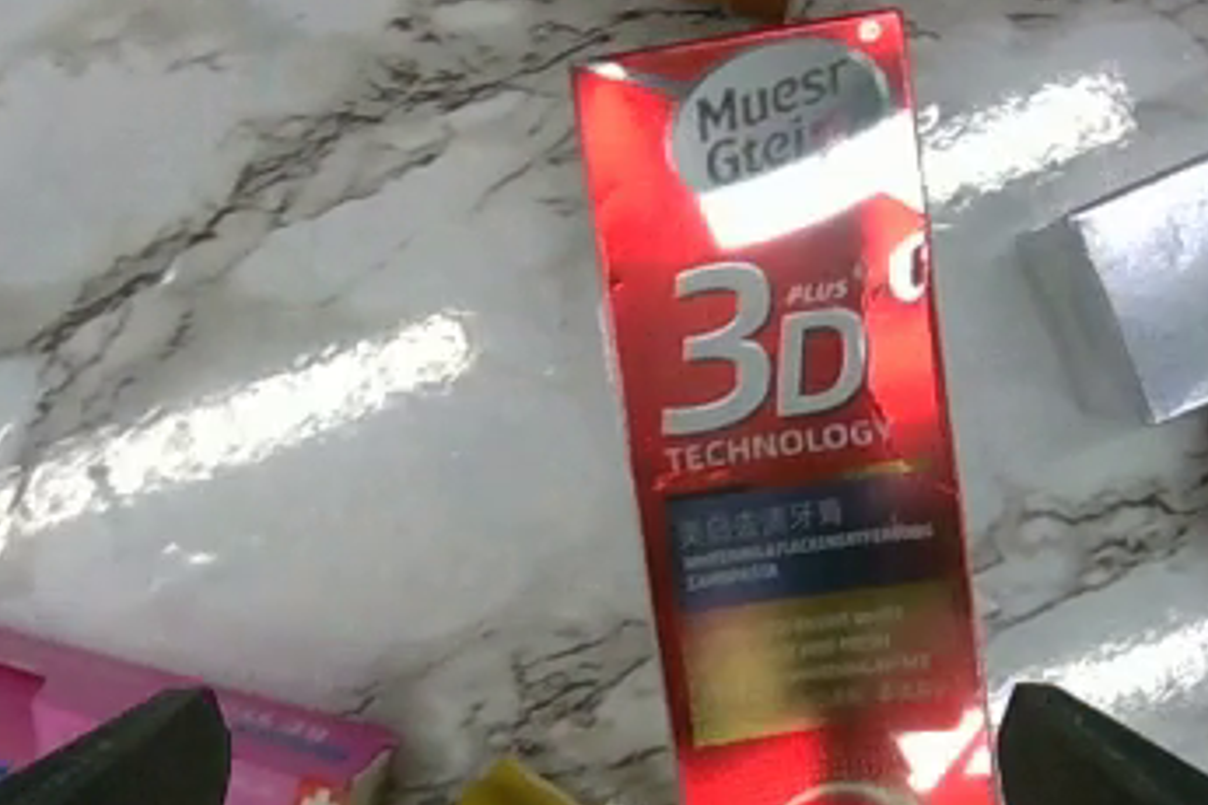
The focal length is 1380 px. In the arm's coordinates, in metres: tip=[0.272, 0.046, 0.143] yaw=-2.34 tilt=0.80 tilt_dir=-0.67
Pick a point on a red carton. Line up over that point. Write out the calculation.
Red carton: pixel (758, 176)
Where the gripper would land: (675, 617)
Offset right in the picture ≈ 0.015 m
Offset up in the picture ≈ 0.074 m
Picture right, in the arm's axes = (cos(yaw), sin(yaw)) = (cos(-2.34), sin(-2.34)) = (-0.696, -0.718)
Picture up, in the arm's axes = (-sin(yaw), cos(yaw)) = (0.718, -0.696)
Move = offset right × picture right + offset up × picture up = 0.015 × (-0.696, -0.718) + 0.074 × (0.718, -0.696) = (0.043, -0.062) m
New position = tip + move = (0.272, 0.046) + (0.043, -0.062) = (0.315, -0.016) m
Distance to move = √(0.043² + (-0.062)²) = 0.075 m
Lined up already (within 0.02 m)? 0.075 ≥ 0.02, so no
